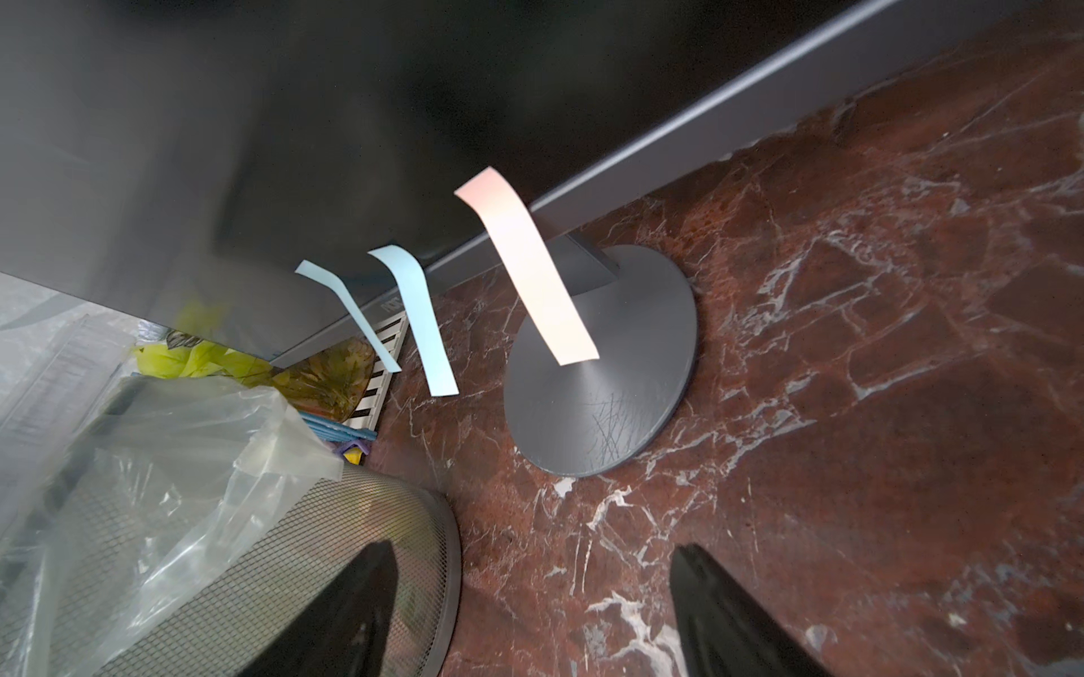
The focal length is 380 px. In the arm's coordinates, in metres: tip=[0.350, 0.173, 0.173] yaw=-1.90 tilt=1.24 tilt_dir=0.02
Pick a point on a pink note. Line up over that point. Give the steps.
Pink note: pixel (528, 274)
Where the gripper would land: (767, 600)
Error right in the image: about 0.004 m
Error up in the image: about 0.085 m
Image right, in the arm's axes = (cos(yaw), sin(yaw)) = (cos(-1.90), sin(-1.90)) = (-0.323, -0.946)
Image up, in the arm's axes = (-sin(yaw), cos(yaw)) = (0.946, -0.323)
Move = error right * image right + error up * image up = 0.004 * (-0.323, -0.946) + 0.085 * (0.946, -0.323) = (0.079, -0.031) m
Target = tip + move = (0.350, 0.173) + (0.079, -0.031) = (0.429, 0.142) m
Distance to move = sqrt(0.079^2 + (-0.031)^2) = 0.085 m
Lined up already (within 0.02 m)? 0.085 >= 0.02, so no
